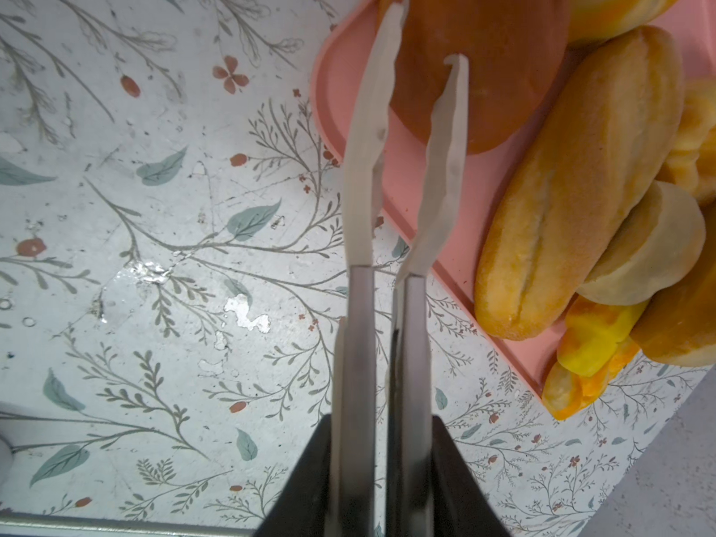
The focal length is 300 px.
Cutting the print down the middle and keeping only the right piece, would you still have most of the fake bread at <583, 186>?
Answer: yes
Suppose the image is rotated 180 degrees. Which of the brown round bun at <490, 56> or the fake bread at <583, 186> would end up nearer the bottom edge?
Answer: the brown round bun
